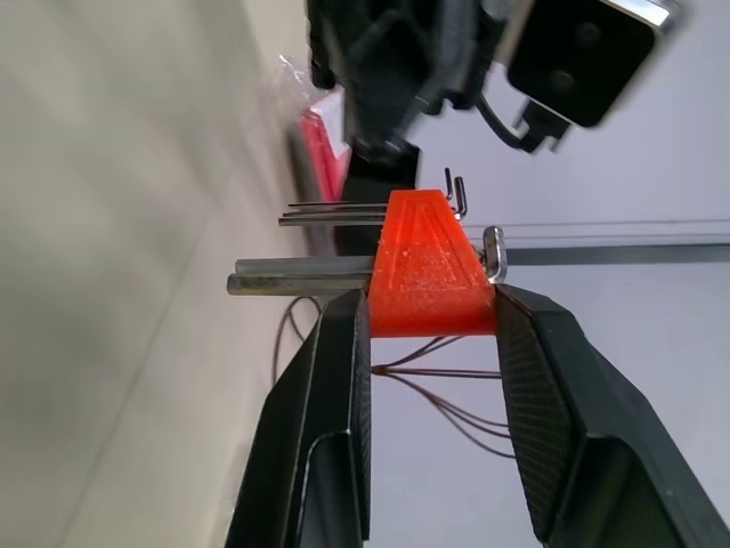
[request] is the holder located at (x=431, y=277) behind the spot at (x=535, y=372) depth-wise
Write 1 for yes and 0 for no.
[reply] 1
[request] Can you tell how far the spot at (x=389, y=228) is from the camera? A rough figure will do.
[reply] approximately 12 cm
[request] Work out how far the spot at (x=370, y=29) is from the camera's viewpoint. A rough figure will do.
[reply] approximately 11 cm
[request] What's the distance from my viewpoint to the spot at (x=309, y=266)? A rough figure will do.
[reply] approximately 12 cm
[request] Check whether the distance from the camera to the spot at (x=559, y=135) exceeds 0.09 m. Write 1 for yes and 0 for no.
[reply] 1
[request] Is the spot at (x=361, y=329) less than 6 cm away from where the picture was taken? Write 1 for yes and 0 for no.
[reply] 0
